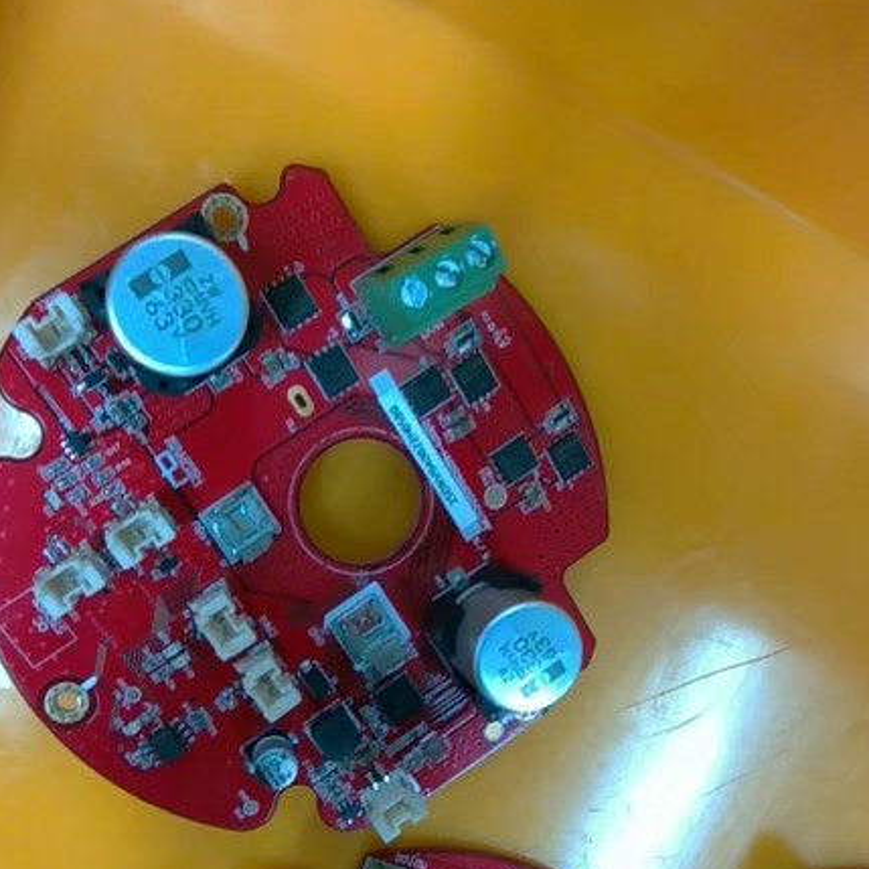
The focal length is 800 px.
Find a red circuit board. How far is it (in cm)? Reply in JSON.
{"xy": [138, 657], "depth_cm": 11.1}
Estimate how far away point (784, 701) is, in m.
0.14
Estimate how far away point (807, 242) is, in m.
0.12
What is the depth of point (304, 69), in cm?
10.6
